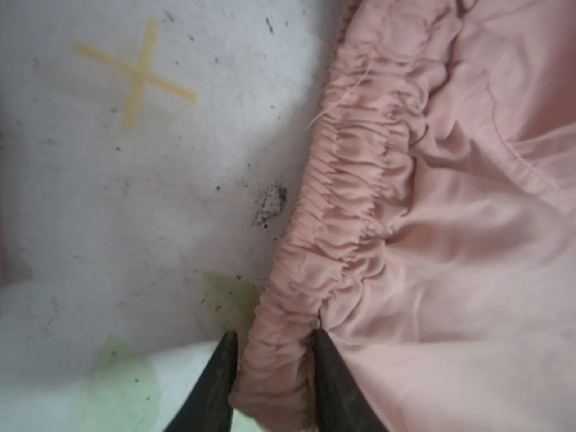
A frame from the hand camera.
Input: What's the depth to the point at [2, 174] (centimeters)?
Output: 6.3
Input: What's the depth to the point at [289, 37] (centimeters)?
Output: 8.5
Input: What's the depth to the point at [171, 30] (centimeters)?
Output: 7.2
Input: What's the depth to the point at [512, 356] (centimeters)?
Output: 14.1
